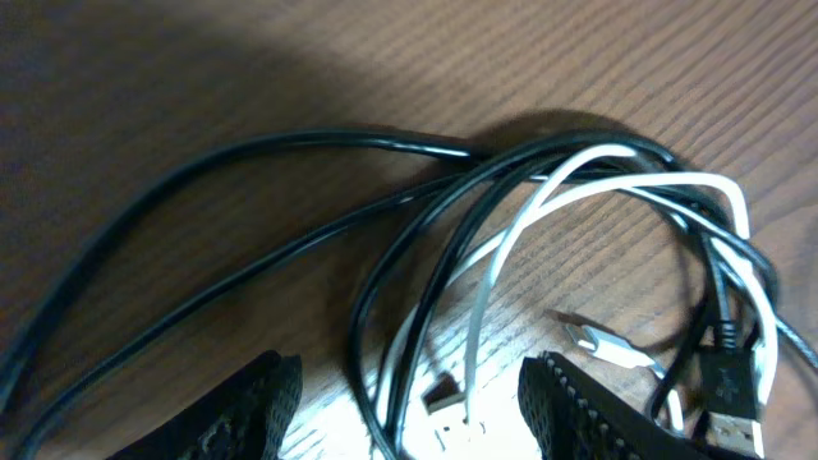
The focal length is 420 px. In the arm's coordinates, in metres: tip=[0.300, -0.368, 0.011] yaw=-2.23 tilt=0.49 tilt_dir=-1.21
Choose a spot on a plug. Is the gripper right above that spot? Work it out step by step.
Plug: pixel (729, 382)
Going straight down, the gripper lands at: (391, 353)
Offset right in the image ≈ 0.104 m
Offset up in the image ≈ -0.014 m
Image right, in the arm's axes = (cos(yaw), sin(yaw)) = (cos(-2.23), sin(-2.23)) = (-0.612, -0.790)
Image up, in the arm's axes = (-sin(yaw), cos(yaw)) = (0.790, -0.612)
Move = offset right * image right + offset up * image up = 0.104 * (-0.612, -0.790) + (-0.014) * (0.790, -0.612) = (-0.075, -0.074) m
Goal = tip + move = (0.300, -0.368) + (-0.075, -0.074) = (0.225, -0.442) m
Distance to move = sqrt((-0.075)^2 + (-0.074)^2) = 0.105 m
Lined up (within 0.02 m)? 0.105 >= 0.02, so no
